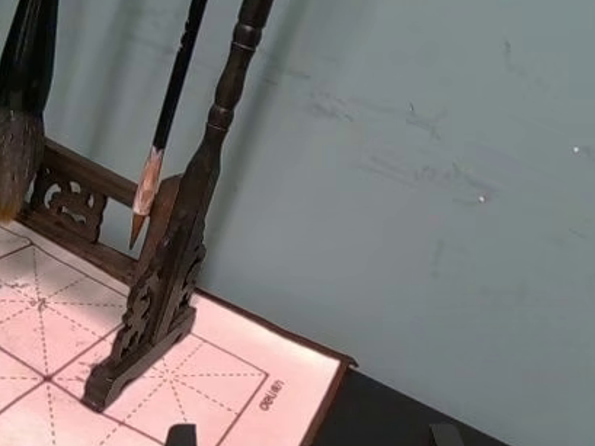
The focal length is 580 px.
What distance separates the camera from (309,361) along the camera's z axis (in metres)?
0.403

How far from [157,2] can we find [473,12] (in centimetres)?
20.9

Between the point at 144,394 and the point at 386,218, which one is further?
the point at 386,218

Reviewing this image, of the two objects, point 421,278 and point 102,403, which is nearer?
point 102,403

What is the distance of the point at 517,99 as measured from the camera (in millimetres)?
358

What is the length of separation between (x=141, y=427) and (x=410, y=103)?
0.254m

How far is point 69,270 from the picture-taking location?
400 mm

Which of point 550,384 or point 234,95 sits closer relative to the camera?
point 234,95

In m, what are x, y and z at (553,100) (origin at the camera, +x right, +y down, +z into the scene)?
(0.155, -0.073, 0.353)

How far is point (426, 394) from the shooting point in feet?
1.357

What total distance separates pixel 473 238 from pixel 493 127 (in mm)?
73

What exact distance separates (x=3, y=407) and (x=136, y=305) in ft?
0.271

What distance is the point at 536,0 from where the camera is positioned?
1.128 feet

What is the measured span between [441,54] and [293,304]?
0.198m

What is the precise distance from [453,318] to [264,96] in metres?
0.202

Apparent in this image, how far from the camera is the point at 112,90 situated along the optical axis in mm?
424

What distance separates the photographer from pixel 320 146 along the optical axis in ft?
1.294

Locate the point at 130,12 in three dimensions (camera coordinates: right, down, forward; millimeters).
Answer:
(-117, -147, 407)

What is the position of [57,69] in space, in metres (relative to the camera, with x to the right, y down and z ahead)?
(-0.179, -0.115, 0.431)

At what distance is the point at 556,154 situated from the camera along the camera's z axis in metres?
0.359

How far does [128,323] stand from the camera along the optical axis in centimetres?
29.0
